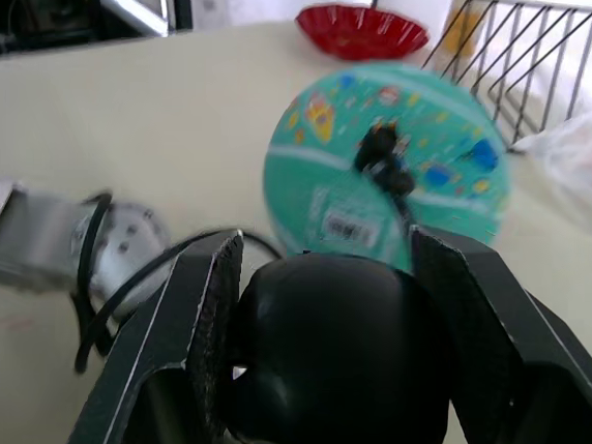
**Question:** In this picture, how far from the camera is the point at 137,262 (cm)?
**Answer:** 23.7 centimeters

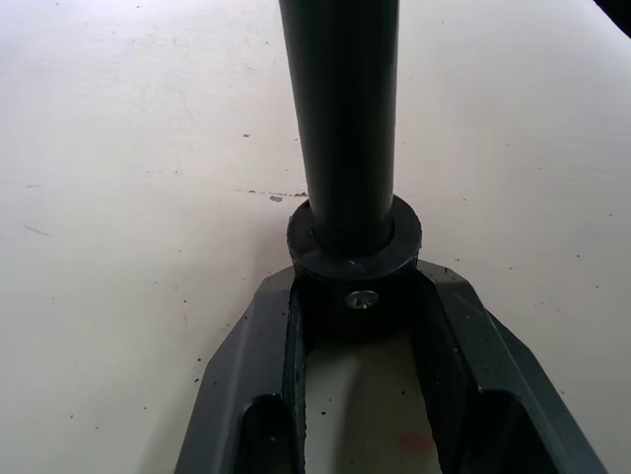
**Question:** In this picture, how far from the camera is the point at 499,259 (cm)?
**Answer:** 11.3 centimeters

